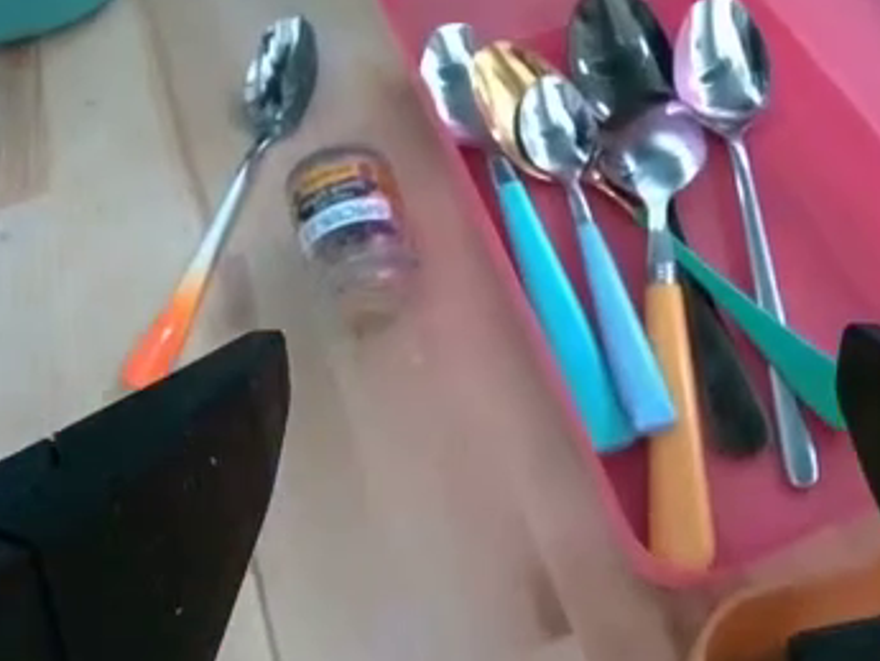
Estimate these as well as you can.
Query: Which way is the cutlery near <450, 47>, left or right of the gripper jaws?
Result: Left.
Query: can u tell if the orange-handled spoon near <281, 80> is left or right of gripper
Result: Left.
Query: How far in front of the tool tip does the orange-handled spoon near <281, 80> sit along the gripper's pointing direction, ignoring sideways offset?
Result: 257 mm.
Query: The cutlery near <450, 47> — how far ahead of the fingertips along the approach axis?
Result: 255 mm.
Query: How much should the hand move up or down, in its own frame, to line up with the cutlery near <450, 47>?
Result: 6 mm up.
